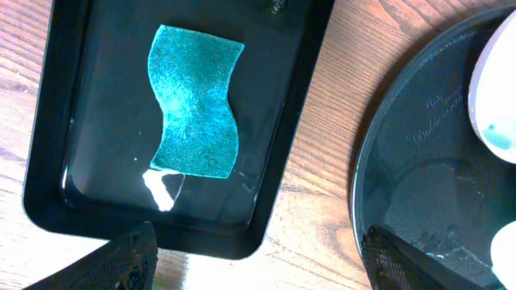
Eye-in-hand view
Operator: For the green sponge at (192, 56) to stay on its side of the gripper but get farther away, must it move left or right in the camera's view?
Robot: Left.
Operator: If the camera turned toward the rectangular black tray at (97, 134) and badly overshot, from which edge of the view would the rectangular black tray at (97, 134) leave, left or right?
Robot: Right.
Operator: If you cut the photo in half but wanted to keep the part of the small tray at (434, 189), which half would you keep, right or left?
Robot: Right.
